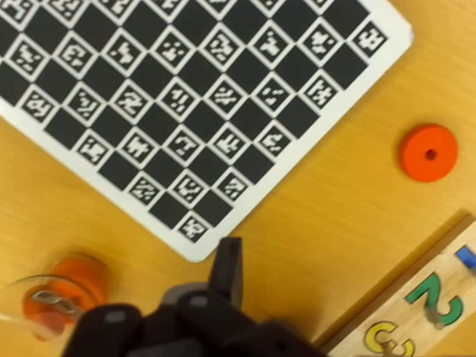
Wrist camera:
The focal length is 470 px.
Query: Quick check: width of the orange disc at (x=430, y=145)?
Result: About 3.6 cm
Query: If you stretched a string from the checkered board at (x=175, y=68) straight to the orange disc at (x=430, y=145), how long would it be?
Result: About 16.3 cm
